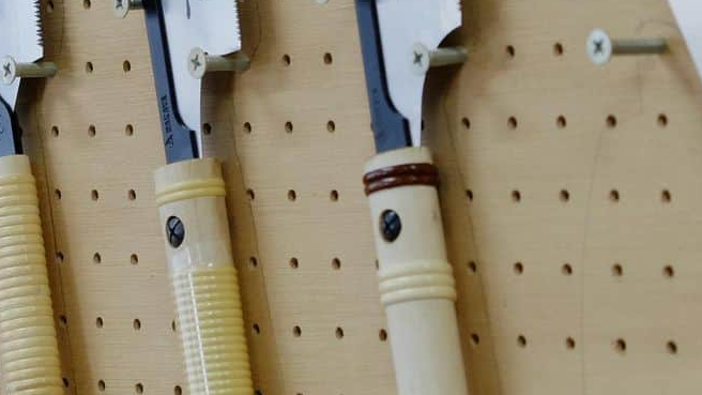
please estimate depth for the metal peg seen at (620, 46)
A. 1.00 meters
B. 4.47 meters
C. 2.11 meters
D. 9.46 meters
A
